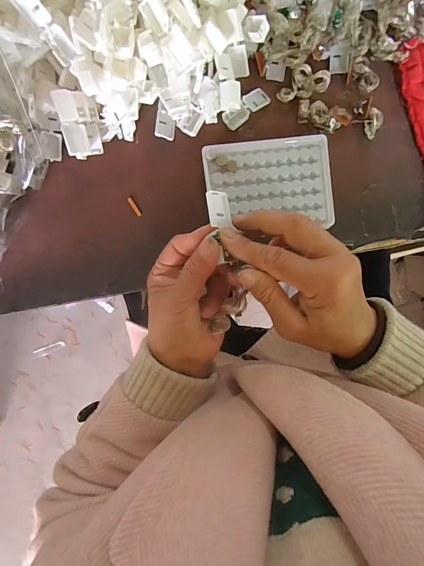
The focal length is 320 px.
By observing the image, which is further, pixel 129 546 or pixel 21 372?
pixel 21 372

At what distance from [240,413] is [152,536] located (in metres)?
0.101

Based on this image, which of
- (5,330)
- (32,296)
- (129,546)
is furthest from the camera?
(5,330)

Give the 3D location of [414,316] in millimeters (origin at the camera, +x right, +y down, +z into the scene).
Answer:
(585, 99, 890)

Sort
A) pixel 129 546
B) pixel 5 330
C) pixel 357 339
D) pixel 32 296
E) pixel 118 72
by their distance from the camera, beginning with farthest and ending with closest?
pixel 5 330
pixel 32 296
pixel 118 72
pixel 357 339
pixel 129 546

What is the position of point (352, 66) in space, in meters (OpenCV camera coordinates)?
(0.153, -0.232, 0.351)

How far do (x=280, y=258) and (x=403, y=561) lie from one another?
0.173m

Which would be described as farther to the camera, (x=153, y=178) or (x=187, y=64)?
(x=153, y=178)

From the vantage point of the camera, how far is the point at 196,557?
16.6 centimetres

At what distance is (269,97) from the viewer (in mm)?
355

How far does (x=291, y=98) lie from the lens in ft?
1.160

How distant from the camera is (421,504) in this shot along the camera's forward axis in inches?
5.83

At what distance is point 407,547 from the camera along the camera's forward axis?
136 mm

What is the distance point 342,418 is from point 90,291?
0.276m

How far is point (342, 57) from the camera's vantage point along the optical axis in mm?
355

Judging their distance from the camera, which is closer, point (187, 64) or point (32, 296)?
point (187, 64)

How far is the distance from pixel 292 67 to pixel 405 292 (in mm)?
773

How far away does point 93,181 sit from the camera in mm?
356

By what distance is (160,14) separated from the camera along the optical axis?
0.960ft

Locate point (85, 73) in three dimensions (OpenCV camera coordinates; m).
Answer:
(-0.107, -0.178, 0.290)

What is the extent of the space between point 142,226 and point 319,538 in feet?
1.020

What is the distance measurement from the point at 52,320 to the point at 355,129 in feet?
3.401

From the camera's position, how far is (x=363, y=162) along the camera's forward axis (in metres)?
0.359
